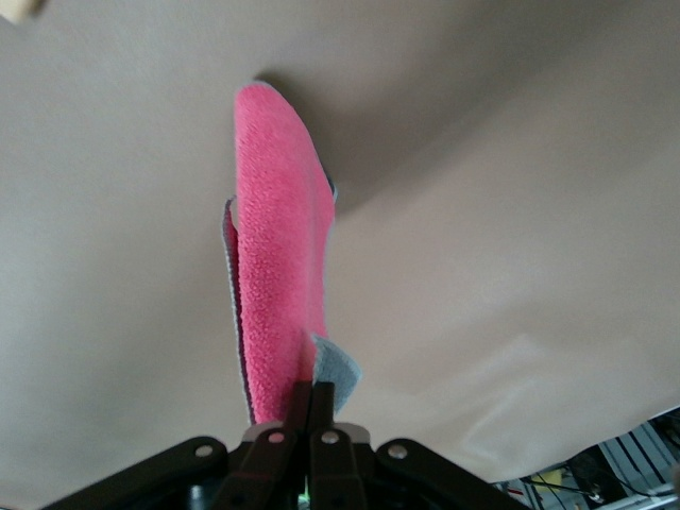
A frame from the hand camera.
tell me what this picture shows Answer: a black gripper is at the end of a folded pink cloth with grey edges, over a plain beige surface, with some cables and metal parts in the bottom right corner.
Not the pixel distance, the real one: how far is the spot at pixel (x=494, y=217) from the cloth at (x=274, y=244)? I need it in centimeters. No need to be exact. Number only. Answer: 26
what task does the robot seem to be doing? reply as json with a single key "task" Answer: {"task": "picking up or handling a folded cloth"}
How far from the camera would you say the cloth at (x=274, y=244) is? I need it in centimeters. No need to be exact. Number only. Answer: 19
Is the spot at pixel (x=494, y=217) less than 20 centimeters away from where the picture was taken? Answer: no
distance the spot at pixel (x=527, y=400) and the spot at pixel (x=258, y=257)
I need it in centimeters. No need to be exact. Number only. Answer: 52
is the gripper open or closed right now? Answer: closed, or nearly so
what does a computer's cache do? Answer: it keeps frequently used data close at hand so it can be accessed faster.
